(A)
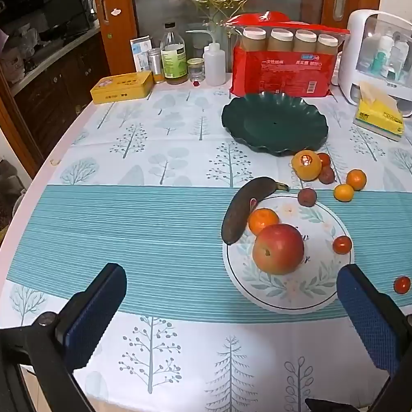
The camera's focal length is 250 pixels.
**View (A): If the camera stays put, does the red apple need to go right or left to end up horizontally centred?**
Left

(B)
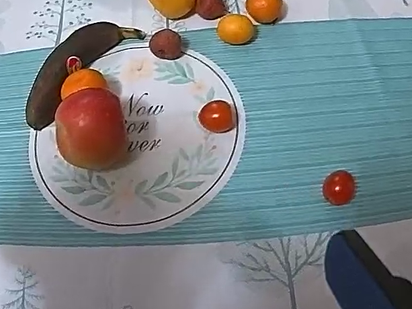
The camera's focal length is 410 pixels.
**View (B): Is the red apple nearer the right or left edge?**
Left

